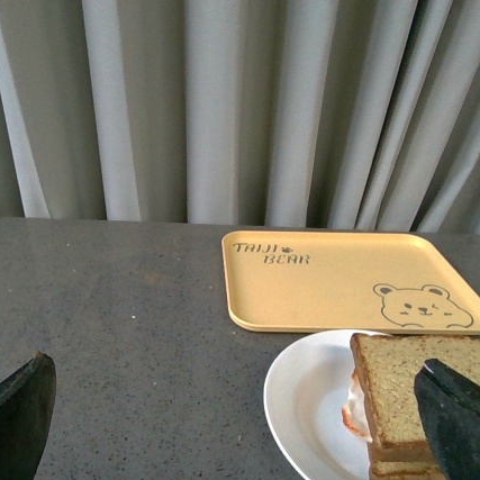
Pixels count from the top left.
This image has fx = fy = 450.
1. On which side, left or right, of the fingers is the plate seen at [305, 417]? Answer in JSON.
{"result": "right"}
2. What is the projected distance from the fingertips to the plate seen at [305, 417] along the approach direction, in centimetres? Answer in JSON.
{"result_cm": 19.0}
